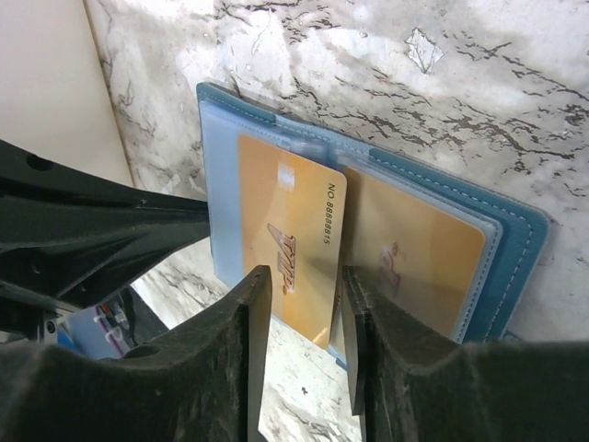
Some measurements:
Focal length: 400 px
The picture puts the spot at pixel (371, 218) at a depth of one hundred thirty-three millimetres.
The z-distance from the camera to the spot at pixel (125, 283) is two hundred eight millimetres.
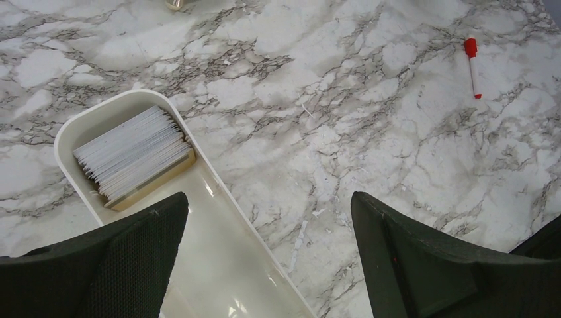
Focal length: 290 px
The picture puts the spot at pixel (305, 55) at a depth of four hundred millimetres.
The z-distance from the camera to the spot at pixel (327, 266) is three hundred forty-two millimetres.
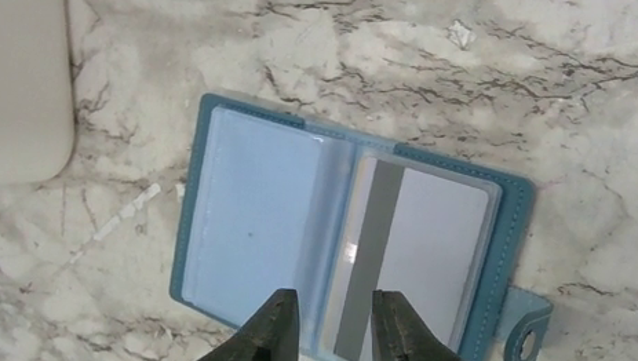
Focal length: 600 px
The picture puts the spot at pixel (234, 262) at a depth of two hundred seventy-one millimetres.
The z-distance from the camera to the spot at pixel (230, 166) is two hundred sixty-nine millimetres.
